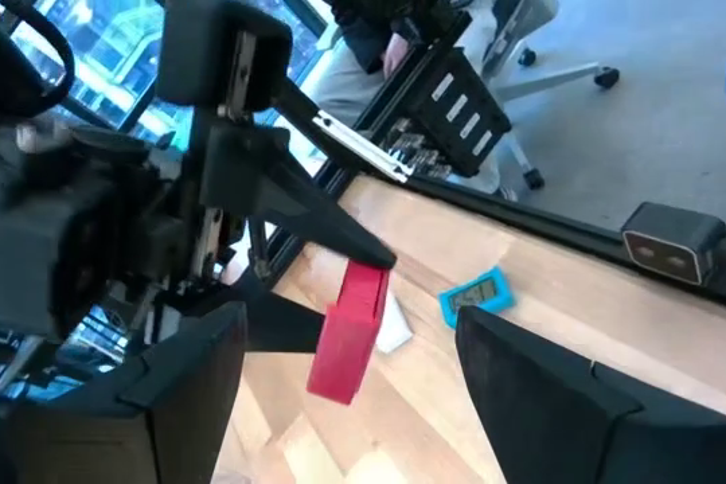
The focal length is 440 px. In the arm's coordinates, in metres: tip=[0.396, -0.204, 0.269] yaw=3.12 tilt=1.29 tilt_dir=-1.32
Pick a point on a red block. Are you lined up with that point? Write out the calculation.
Red block: pixel (354, 316)
Going straight down, the gripper lands: below the picture
Gap right in the picture ~ -0.010 m
Gap up in the picture ~ 0.018 m
Picture right, in the arm's axes = (cos(yaw), sin(yaw)) = (cos(3.12), sin(3.12)) = (-1.000, 0.022)
Picture up, in the arm's axes = (-sin(yaw), cos(yaw)) = (-0.022, -1.000)
Move = gap right * picture right + gap up * picture up = -0.010 * (-1.000, 0.022) + 0.018 * (-0.022, -1.000) = (0.010, -0.018) m
Target = tip + move = (0.396, -0.204) + (0.010, -0.018) = (0.406, -0.222) m
Length of the move = sqrt(0.010**2 + (-0.018)**2) = 0.021 m
Lined up (within 0.02 m)? 0.021 >= 0.02, so no
